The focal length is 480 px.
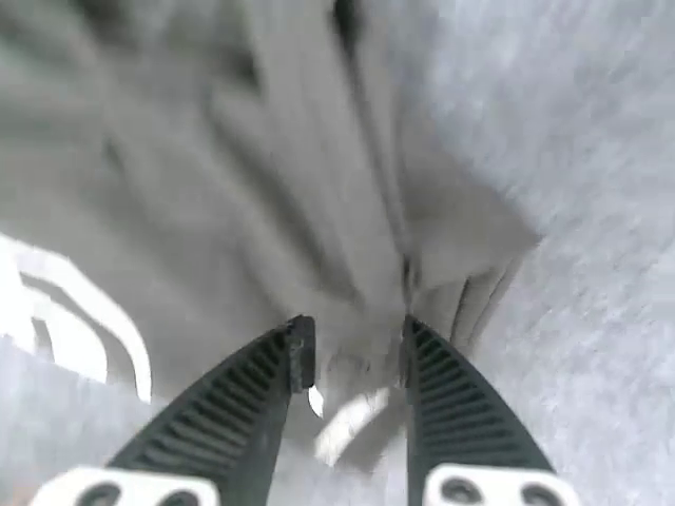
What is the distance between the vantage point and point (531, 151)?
0.563ft

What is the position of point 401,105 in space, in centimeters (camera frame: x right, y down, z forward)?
(2.3, -4.7, 16.0)

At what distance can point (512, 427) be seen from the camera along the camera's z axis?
0.088 m

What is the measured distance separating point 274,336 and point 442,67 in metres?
0.105

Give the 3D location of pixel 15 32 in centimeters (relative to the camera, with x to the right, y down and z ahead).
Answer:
(-10.4, -7.1, 15.6)

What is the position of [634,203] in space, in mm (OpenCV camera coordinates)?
(112, -17, 179)

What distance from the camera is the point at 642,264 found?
189 millimetres

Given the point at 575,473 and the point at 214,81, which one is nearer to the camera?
the point at 214,81

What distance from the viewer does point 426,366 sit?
4.27 inches

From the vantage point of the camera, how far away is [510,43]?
15.8 centimetres

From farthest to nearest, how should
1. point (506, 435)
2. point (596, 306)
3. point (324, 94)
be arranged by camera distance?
point (596, 306), point (324, 94), point (506, 435)

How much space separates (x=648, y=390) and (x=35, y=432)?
0.282 meters

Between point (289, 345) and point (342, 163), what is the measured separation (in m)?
0.064

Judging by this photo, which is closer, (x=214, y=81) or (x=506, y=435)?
(x=506, y=435)

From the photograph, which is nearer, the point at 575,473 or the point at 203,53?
the point at 203,53

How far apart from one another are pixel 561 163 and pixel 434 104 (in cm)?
5.2

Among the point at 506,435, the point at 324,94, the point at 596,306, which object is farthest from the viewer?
the point at 596,306

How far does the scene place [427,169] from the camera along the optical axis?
0.527 feet

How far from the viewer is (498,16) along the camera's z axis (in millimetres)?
155

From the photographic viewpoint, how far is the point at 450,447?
84 millimetres

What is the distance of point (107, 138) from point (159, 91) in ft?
0.080

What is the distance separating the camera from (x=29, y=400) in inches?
8.57
